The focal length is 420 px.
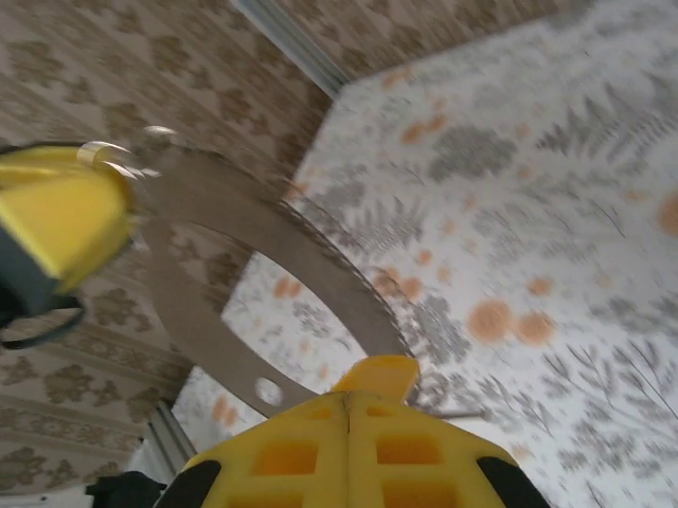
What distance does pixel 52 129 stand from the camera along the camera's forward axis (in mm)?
625

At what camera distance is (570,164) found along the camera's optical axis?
0.392 meters

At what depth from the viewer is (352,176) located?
66.2 cm

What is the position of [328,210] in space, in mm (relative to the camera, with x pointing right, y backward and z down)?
(-21, -664, -70)

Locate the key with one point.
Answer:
(381,374)

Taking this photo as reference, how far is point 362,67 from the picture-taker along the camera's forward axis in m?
0.835

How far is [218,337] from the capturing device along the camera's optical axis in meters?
0.171

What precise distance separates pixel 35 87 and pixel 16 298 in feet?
1.988

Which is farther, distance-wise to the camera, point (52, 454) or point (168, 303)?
point (52, 454)

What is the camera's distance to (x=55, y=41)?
61.5 centimetres

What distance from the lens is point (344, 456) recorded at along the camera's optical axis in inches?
2.52

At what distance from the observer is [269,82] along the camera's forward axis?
2.697ft

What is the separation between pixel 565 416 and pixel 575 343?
0.182 feet

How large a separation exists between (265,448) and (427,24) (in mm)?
731

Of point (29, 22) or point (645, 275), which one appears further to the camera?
point (29, 22)

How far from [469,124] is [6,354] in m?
0.752

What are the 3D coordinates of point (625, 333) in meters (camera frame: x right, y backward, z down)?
(0.204, -0.295, 0.058)

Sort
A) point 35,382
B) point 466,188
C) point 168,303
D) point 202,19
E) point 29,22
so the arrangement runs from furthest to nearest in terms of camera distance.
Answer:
point 202,19, point 35,382, point 29,22, point 466,188, point 168,303
